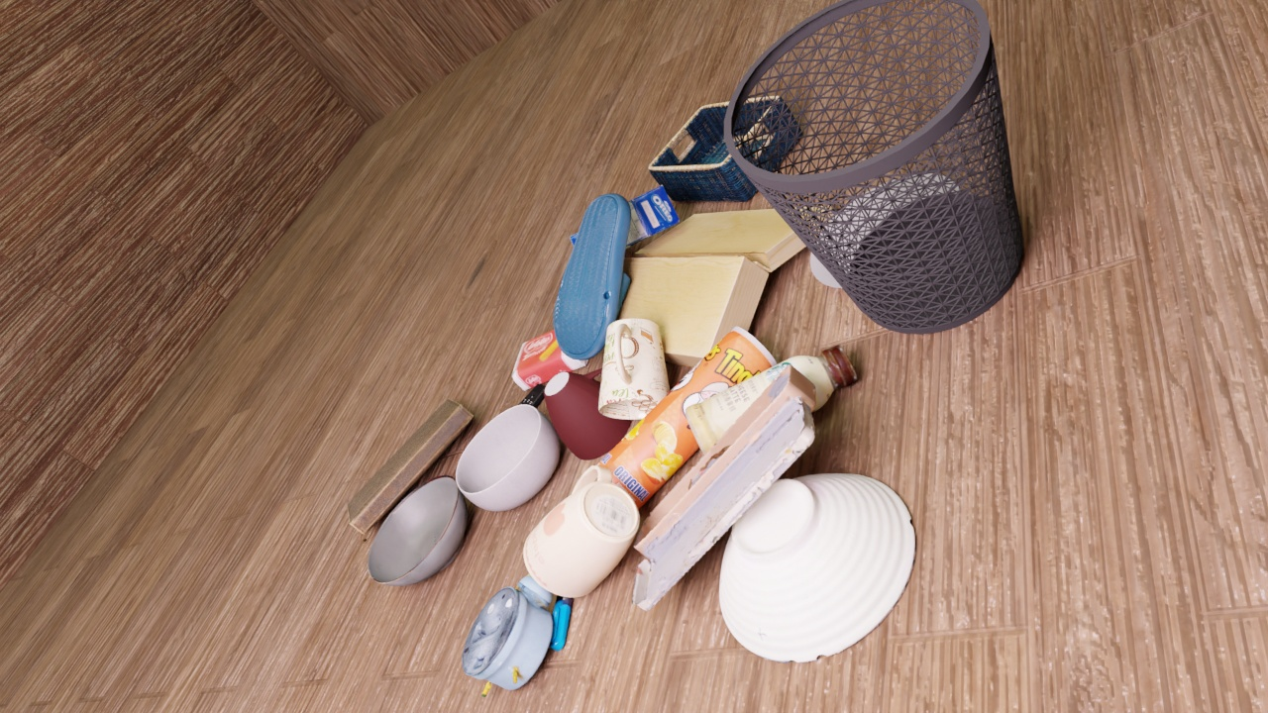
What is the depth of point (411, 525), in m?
1.064
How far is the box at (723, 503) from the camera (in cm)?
77.8
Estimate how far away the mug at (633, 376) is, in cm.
99.4
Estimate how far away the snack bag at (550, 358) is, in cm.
124.4
